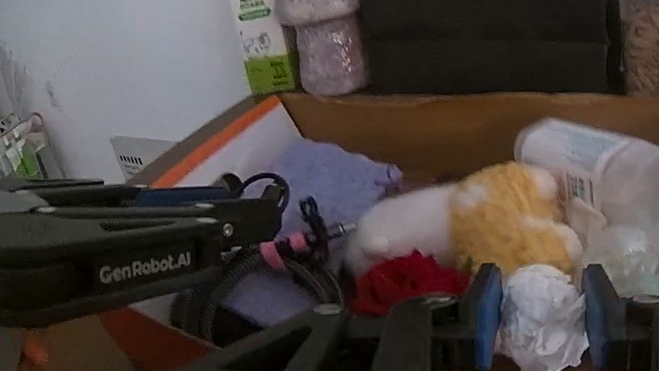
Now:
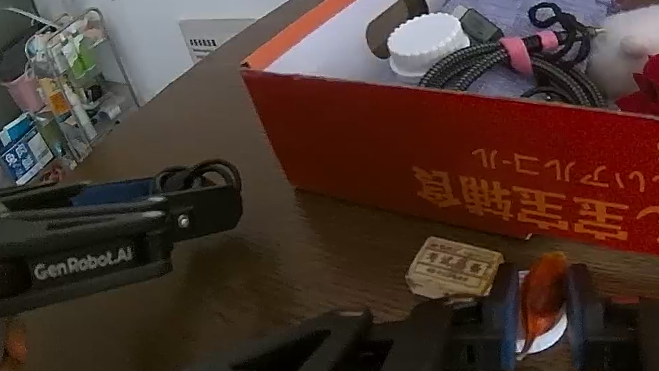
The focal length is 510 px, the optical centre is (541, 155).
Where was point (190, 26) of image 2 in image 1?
[120, 143]
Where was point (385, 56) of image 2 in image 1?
hidden
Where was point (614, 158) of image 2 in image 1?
out of view
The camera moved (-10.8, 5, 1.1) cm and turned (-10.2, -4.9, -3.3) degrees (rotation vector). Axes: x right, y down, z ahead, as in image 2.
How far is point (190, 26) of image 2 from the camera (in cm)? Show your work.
Same point in image 1: (120, 143)
Lens distortion: too large to triangulate
Estimated depth ≈ 100.2 cm
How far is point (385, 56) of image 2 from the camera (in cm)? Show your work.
Same point in image 1: hidden, so can't triangulate
Estimated depth ≈ 27.9 cm
